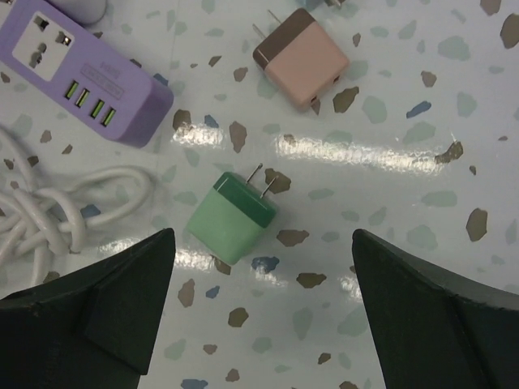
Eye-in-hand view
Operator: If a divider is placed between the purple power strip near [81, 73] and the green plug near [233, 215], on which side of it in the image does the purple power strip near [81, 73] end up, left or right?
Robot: left
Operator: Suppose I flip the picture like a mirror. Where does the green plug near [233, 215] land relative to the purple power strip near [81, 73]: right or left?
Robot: left
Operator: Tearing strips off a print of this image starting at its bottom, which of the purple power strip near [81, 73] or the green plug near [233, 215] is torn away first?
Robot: the green plug
